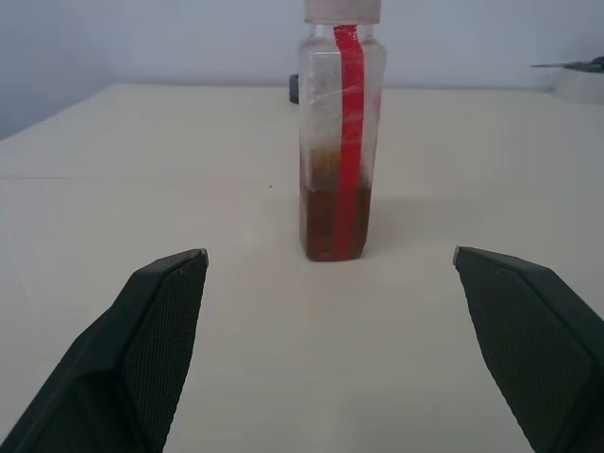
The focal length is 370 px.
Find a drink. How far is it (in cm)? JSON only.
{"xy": [332, 219], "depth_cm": 22.7}
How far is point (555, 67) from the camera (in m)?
0.601
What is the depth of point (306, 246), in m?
0.241
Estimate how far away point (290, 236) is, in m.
0.266
